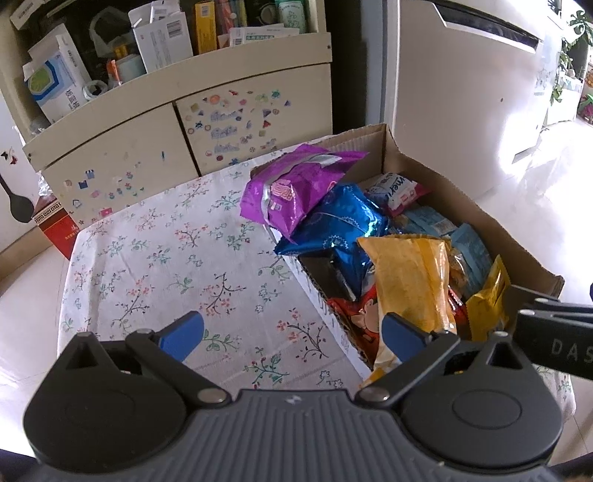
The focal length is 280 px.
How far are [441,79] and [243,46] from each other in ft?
1.104

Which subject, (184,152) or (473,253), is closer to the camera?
(473,253)

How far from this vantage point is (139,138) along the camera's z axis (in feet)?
1.180

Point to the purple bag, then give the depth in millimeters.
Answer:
(297,185), 210 millimeters

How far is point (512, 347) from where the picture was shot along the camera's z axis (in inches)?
2.74

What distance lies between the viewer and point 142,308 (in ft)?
0.953

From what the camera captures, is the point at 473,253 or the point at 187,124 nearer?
the point at 473,253

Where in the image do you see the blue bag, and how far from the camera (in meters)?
[341, 226], 0.213 meters

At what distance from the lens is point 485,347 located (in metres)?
0.072

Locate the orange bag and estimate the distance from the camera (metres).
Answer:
(411, 282), 0.161 metres

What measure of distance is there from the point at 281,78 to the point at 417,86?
0.229m

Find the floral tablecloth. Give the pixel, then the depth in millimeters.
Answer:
(167,260), 334 millimeters

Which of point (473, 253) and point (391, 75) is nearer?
point (473, 253)

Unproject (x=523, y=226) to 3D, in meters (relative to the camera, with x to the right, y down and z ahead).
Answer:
(0.759, -0.074, 0.672)

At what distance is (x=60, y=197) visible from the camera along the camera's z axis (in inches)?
13.80

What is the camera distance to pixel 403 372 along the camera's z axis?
68 mm

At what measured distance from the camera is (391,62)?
1.137ft

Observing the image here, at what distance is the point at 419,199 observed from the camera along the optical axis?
0.317 meters

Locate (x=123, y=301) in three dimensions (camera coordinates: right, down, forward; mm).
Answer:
(-215, 67, 299)

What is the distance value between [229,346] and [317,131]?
0.407 metres

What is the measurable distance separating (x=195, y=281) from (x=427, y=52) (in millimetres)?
486
